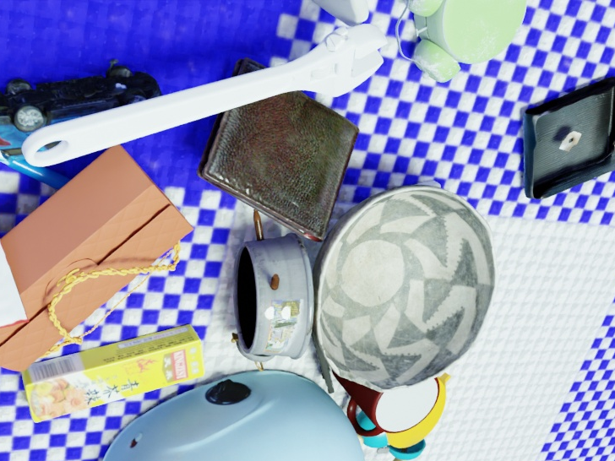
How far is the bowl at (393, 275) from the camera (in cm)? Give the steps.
Edges: (404, 186), (404, 386)
Real span across the line of sight ≈ 17.3 cm
Apparent span = 386 - 186 = 200 px
Focal length ≈ 780 px
Distance = focal length · real span / apparent span = 780 · 17.3 / 200 = 67.5 cm
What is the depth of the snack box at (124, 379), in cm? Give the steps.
Edges: (25, 396), (201, 348)
Real span across the line of sight ≈ 15.3 cm
Apparent span = √((201 - 25)² + (396 - 348)²) = 182 px
Distance = focal length · real span / apparent span = 780 · 15.3 / 182 = 65.6 cm
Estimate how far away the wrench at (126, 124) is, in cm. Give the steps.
Edges: (29, 163), (386, 44)
Real span across the line of sight ≈ 25.1 cm
Apparent span = √((386 - 29)² + (163 - 44)²) = 376 px
Distance = focal length · real span / apparent span = 780 · 25.1 / 376 = 52.1 cm
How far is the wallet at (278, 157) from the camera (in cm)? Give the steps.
Edges: (217, 115), (341, 186)
Real span across the line of sight ≈ 10.9 cm
Apparent span = √((341 - 217)² + (186 - 115)²) = 143 px
Distance = focal length · real span / apparent span = 780 · 10.9 / 143 = 59.5 cm
